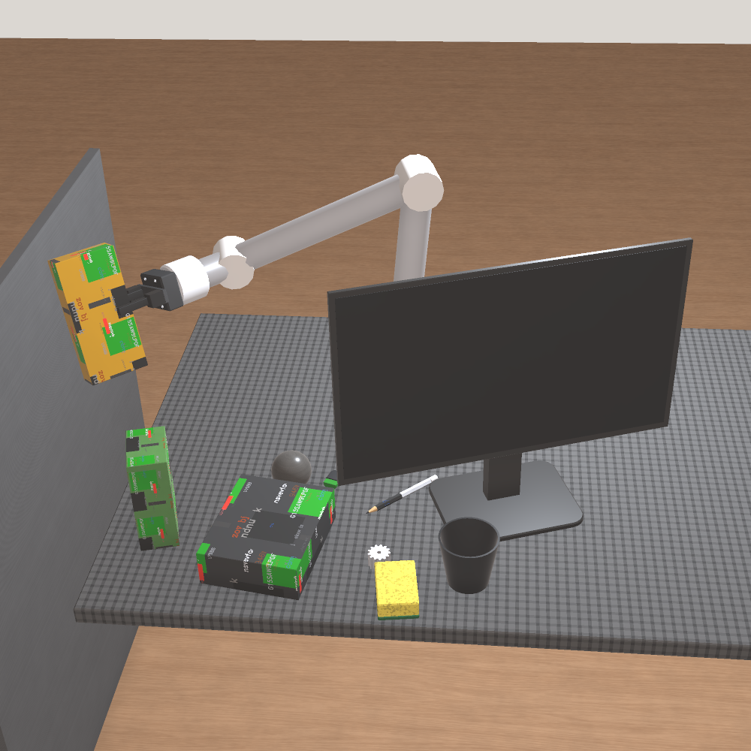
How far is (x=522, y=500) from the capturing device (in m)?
1.95

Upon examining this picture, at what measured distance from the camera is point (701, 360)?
2.30 metres

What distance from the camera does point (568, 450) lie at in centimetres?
207.2

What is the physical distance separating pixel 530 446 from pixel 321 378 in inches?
20.68

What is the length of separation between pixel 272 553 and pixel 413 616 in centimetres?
22.7

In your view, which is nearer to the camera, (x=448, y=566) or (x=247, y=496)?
(x=448, y=566)

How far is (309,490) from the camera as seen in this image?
6.243 ft

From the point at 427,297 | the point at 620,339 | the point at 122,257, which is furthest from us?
the point at 122,257

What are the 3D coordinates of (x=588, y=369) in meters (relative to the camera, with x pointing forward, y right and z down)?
(1.843, 0.326, -0.010)

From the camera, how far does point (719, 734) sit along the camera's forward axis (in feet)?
7.89

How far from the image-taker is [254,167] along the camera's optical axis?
4.77 metres

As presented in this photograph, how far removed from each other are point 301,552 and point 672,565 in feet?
1.85

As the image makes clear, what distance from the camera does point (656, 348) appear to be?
73.05 inches

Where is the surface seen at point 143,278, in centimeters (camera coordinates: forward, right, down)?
(193.8, -37.3, -15.5)

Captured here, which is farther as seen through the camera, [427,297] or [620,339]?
[620,339]

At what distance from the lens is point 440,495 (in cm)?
196.5

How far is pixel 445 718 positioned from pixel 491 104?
3402mm
